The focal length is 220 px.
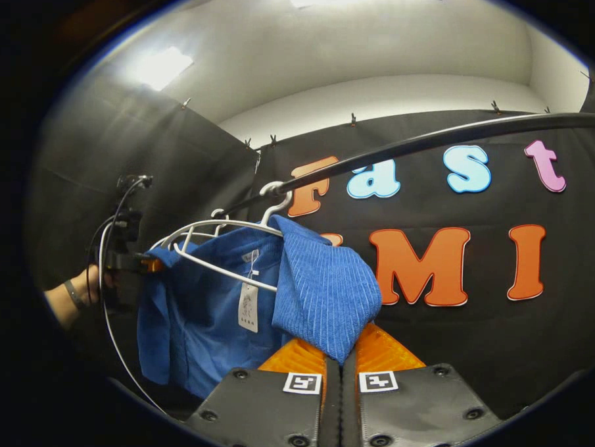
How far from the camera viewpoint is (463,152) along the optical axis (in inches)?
25.60

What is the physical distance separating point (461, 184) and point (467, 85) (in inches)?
61.93

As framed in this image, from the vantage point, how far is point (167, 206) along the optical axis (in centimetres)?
90.2

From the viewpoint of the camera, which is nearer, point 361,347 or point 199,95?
point 361,347

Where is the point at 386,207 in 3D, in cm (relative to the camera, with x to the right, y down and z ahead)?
(35.6, -7.3, 79.2)

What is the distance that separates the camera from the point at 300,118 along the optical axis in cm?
180.5

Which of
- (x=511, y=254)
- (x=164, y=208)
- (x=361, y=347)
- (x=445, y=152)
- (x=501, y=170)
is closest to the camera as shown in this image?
(x=361, y=347)

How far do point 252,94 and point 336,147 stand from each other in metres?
1.799

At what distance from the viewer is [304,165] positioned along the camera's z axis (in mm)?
1176

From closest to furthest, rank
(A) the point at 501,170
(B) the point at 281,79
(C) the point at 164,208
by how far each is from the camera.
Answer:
1. (A) the point at 501,170
2. (C) the point at 164,208
3. (B) the point at 281,79

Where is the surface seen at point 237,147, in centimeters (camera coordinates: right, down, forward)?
(-43.5, -57.7, 132.6)

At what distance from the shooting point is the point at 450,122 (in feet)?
2.460

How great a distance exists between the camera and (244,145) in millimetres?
1389

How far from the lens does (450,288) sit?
54.3 cm

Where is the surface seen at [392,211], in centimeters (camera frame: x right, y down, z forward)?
(37.3, -5.4, 77.1)

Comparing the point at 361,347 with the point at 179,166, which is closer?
the point at 361,347

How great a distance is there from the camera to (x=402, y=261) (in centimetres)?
68.0

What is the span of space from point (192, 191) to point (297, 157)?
2.171 feet

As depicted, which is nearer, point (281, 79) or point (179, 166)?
point (179, 166)

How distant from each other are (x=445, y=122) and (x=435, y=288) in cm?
91.9

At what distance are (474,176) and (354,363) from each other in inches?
35.10

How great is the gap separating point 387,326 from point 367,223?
0.468m

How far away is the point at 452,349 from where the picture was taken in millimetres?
452
